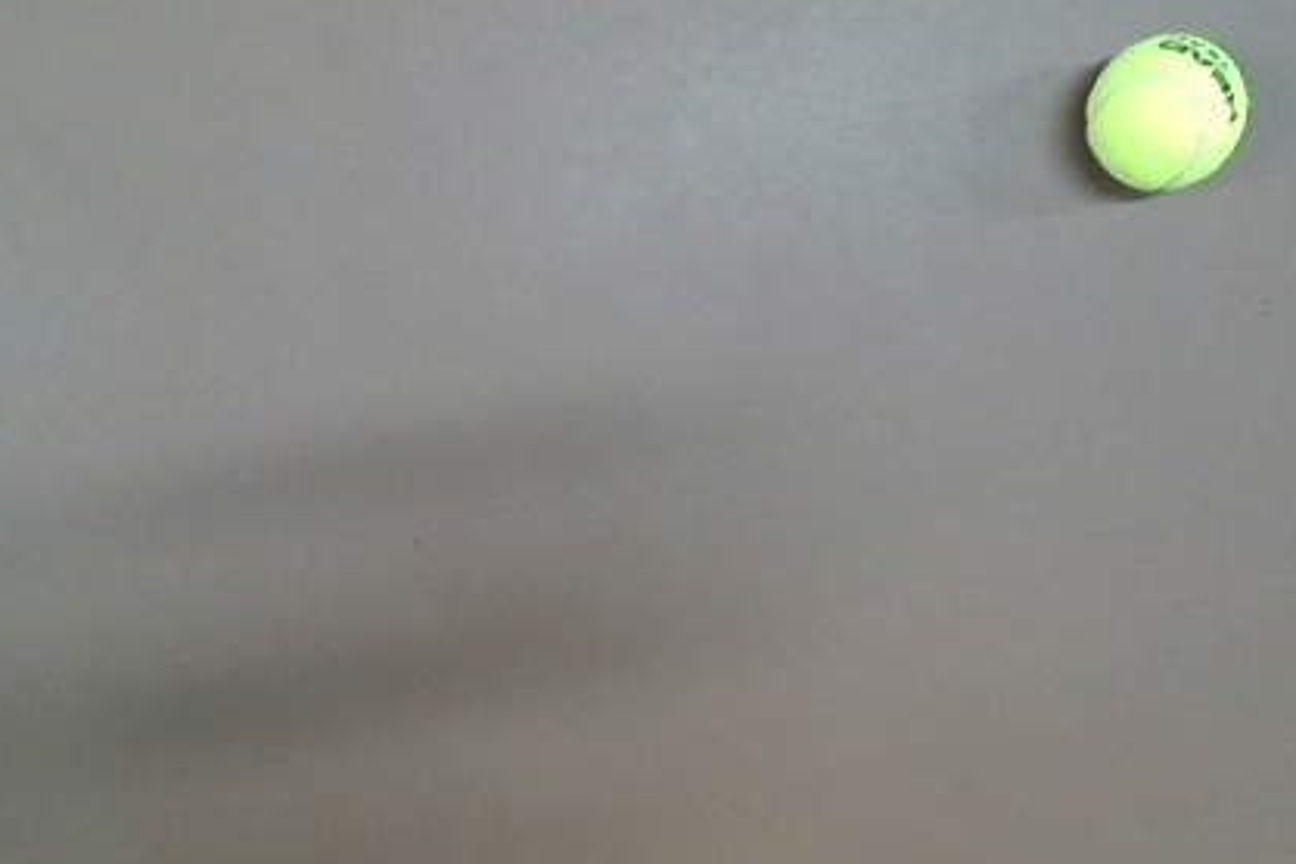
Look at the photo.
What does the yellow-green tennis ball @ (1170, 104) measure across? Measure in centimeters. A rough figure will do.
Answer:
About 7 cm
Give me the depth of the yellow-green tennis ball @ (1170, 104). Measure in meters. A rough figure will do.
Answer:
About 0.51 m
